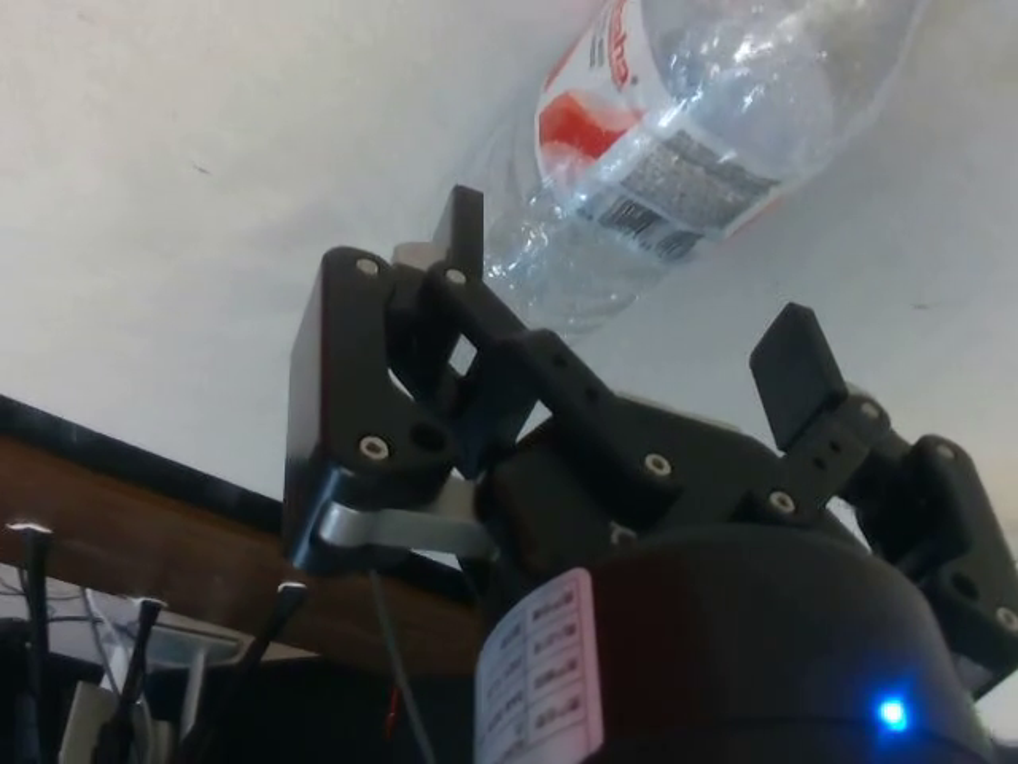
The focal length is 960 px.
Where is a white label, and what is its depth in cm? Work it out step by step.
Pixel: (621, 150)
Opposite edges: (567, 56), (702, 235)
Span in the image = sqrt((702 - 567)^2 + (235 - 56)^2) = 224 px
True span ≈ 5.9 cm
Depth = focal length * true span / span in the image = 960 * 5.9 / 224 = 25.3 cm
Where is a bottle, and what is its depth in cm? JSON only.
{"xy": [687, 112], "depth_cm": 22.4}
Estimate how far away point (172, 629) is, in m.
1.378
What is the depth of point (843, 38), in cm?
21.1
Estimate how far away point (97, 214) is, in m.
0.390
